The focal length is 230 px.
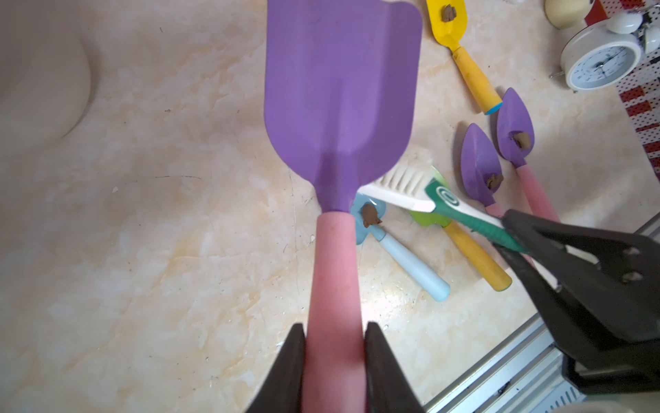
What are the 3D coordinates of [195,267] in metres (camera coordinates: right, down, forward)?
(-0.155, 0.067, 0.261)

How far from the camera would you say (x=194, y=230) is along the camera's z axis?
26.5 cm

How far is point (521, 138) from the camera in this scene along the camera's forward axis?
13.98 inches

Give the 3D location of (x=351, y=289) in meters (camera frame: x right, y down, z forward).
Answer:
(0.007, 0.028, 0.082)

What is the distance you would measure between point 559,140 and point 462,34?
0.765 feet

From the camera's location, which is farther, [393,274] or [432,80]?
[432,80]

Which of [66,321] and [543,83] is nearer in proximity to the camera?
[66,321]

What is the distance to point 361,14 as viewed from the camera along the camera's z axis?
0.110m

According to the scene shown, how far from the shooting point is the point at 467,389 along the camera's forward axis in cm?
31.3

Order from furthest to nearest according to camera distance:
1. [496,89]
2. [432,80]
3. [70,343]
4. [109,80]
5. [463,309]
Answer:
1. [496,89]
2. [432,80]
3. [463,309]
4. [109,80]
5. [70,343]

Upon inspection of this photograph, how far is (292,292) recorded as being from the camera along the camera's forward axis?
279mm

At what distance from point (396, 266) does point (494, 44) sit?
374 mm

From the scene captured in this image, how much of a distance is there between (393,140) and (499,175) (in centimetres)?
31.4

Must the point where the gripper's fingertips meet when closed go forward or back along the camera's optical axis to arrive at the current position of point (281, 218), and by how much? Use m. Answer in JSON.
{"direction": "forward", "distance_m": 0.189}

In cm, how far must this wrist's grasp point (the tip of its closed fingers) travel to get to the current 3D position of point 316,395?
3.5

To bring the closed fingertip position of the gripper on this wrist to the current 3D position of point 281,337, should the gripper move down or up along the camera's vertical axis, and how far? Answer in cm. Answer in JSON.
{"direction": "down", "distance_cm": 9.7}

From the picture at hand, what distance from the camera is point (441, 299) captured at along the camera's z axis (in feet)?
0.938

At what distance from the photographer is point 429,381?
304 millimetres

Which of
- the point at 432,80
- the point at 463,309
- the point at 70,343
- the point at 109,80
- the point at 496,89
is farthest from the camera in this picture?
the point at 496,89

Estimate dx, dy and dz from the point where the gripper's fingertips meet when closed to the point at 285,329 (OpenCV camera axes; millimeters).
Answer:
(-56, 89, 179)

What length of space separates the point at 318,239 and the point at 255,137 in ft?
0.764

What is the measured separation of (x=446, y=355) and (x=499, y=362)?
0.283 feet

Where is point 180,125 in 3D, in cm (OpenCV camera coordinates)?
(-18.0, -8.7, 27.2)

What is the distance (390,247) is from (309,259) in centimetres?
10.3

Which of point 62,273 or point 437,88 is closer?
point 62,273

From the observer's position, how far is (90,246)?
0.244 meters

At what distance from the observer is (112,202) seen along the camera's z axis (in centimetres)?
25.1
